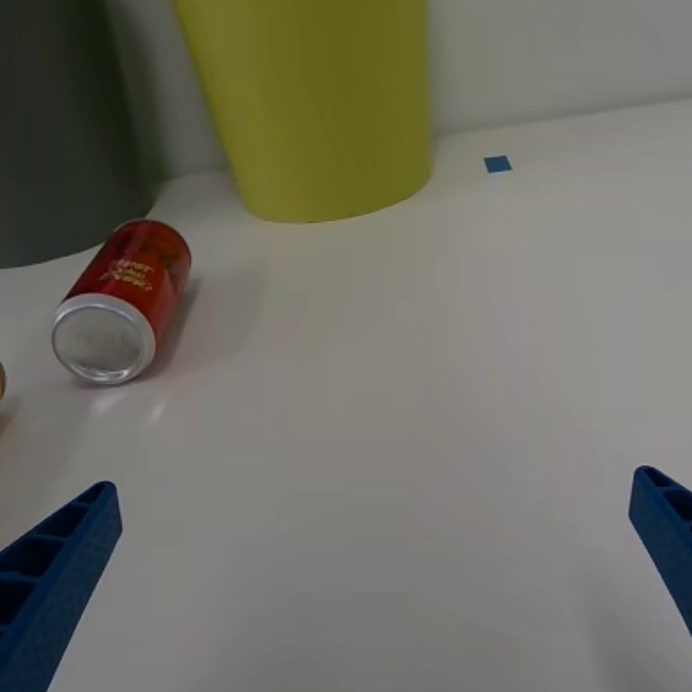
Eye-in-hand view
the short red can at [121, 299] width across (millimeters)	52
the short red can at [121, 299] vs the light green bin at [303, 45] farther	light green bin
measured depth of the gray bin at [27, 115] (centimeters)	47.8
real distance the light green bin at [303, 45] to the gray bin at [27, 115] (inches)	7.9
